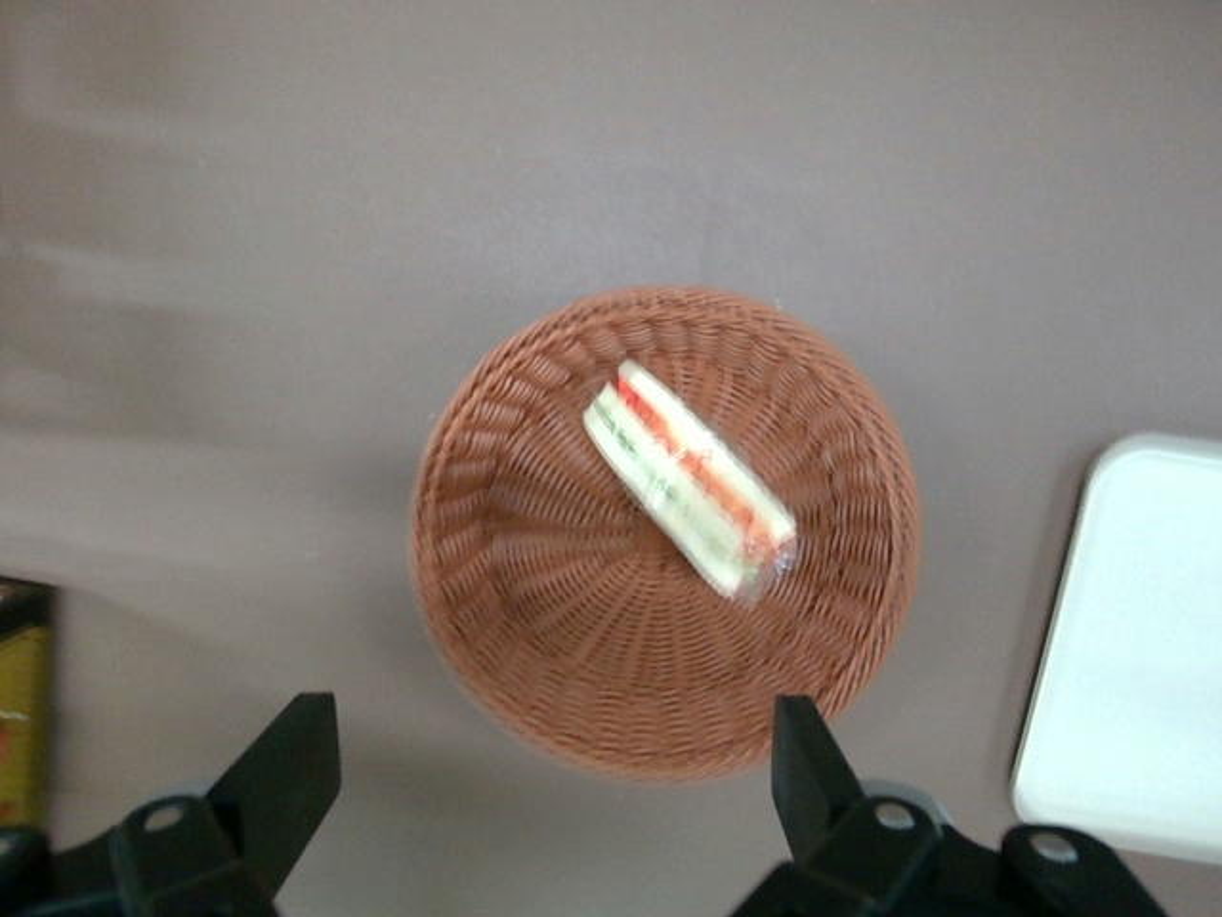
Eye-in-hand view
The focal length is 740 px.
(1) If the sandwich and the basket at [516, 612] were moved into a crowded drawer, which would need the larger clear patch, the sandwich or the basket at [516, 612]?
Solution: the basket
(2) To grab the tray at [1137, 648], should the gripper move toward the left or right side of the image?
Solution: right
